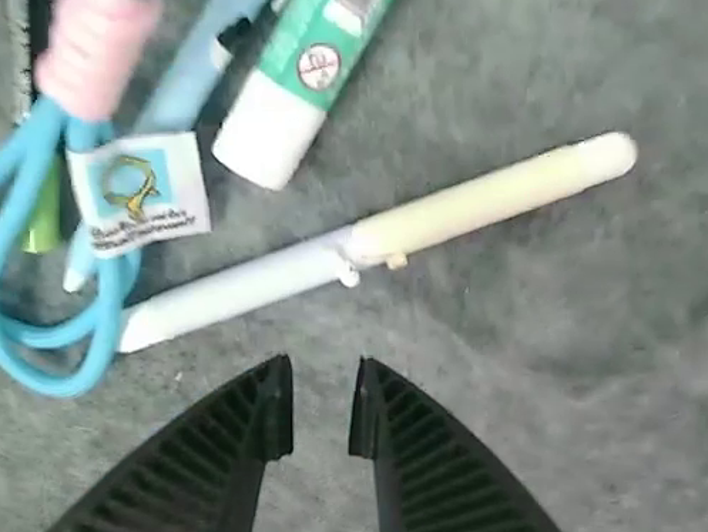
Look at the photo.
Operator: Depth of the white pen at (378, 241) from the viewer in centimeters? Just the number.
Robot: 16.2
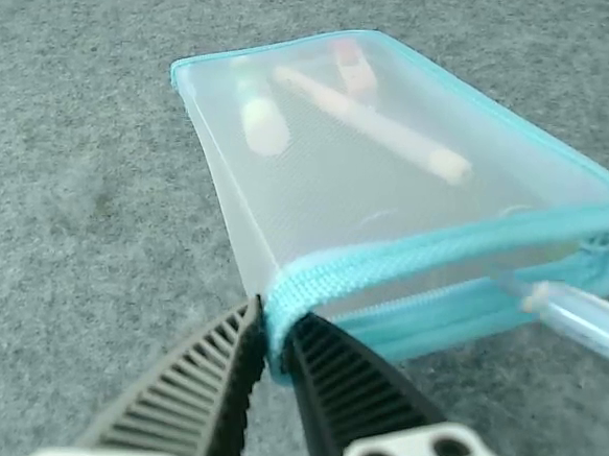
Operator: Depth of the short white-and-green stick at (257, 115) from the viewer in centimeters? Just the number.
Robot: 23.1
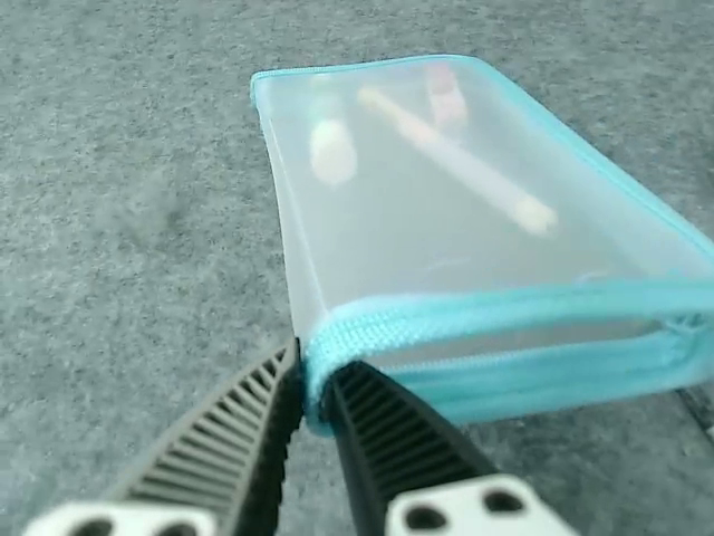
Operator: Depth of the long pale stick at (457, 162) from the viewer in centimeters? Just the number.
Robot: 22.1
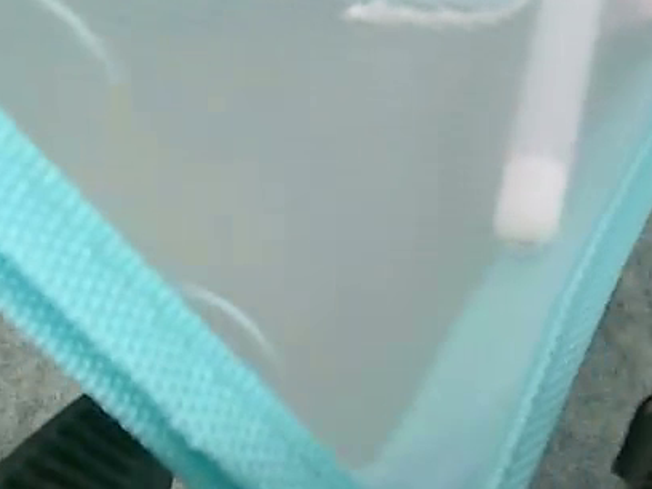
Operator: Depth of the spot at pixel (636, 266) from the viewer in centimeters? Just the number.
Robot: 20.0
